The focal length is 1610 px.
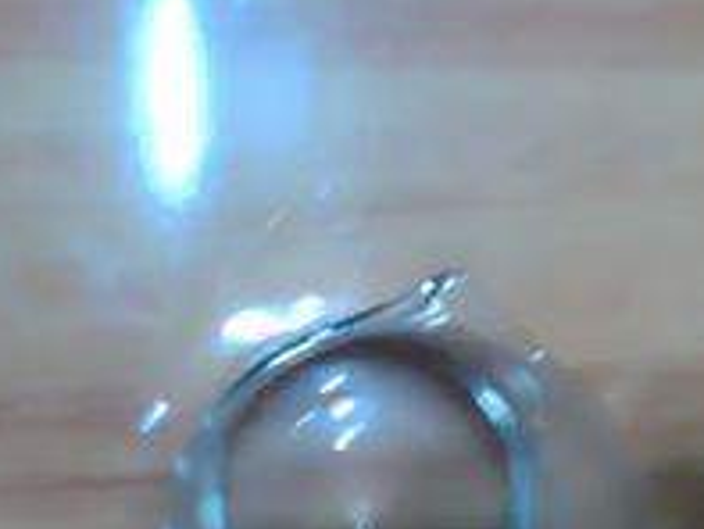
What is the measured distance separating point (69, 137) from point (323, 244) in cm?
6.7

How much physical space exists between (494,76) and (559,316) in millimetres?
60

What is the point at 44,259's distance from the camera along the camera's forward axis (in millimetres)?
392

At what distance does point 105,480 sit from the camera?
39.2 centimetres

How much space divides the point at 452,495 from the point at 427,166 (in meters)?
0.08

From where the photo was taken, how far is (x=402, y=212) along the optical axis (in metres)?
0.40

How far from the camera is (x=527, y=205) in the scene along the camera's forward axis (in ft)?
1.32

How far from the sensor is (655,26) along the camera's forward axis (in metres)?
0.41

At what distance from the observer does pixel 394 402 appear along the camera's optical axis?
15.45 inches

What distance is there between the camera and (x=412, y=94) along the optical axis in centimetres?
40.1

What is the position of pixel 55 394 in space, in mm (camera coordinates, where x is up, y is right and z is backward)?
(-32, -73, -391)

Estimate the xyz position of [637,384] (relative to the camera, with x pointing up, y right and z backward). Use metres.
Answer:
(-0.030, 0.070, -0.403)

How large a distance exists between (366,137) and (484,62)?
34mm

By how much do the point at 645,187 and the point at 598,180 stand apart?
1.1cm

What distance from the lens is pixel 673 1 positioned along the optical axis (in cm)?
40.7

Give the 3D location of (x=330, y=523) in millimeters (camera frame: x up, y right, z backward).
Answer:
(-63, -5, -393)

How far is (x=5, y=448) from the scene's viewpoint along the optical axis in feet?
1.28

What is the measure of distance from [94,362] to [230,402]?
0.115 feet
